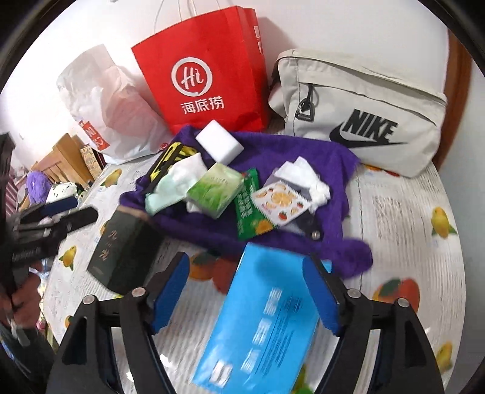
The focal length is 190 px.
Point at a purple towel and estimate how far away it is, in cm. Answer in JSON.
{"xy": [273, 148], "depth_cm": 32.1}
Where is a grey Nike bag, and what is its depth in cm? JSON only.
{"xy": [358, 112], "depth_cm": 22.3}
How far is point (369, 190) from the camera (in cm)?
25.5
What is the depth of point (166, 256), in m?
0.25
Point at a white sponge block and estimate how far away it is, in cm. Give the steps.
Position in the image: (220, 141)
Opposite edges: (208, 154), (229, 133)
Apparent size = sqrt((229 - 208)**2 + (154 - 133)**2) = 30 px
Actual size ~ 5.2 cm
Distance = focal length * actual size / apparent size = 190 * 5.2 / 30 = 32.9 cm
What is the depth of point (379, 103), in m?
0.20
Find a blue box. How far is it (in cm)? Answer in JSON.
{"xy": [264, 318], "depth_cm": 13.6}
